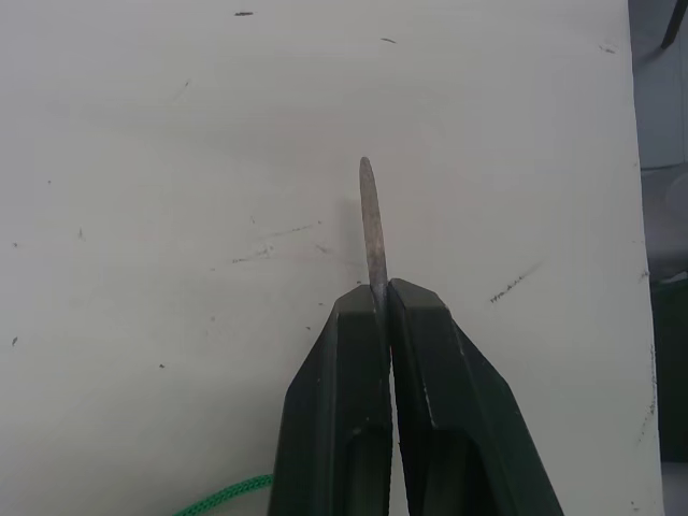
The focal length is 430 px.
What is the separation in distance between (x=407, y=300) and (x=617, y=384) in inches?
2.89

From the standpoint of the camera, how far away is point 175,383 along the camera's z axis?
0.108 meters

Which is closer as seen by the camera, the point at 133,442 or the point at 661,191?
the point at 133,442

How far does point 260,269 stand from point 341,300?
47mm

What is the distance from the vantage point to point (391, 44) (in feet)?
0.584

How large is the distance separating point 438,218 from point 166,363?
90mm

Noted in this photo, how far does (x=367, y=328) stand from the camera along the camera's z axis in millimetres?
73

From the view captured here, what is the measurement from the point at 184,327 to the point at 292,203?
50 mm

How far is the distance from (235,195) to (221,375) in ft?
0.191

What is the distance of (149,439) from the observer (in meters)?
0.101

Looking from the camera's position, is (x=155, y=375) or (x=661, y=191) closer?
(x=155, y=375)

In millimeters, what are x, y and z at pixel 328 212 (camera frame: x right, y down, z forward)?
(-5, -14, 135)

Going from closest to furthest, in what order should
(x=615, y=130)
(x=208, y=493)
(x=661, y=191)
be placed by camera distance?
(x=208, y=493) < (x=615, y=130) < (x=661, y=191)

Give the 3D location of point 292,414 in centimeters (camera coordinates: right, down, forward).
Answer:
(-0.8, 2.4, 6.3)

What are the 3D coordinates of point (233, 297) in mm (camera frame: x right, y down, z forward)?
(-32, 12, 121)

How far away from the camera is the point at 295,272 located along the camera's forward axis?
0.125 metres

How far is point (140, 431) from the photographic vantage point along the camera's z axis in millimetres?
102

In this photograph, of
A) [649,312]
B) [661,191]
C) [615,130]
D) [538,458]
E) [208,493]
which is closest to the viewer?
[538,458]

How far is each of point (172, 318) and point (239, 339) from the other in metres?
0.020

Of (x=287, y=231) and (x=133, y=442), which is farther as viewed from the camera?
(x=287, y=231)

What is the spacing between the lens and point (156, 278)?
0.122m

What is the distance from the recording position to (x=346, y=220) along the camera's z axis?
0.437 feet

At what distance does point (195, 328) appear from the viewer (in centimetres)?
11.6
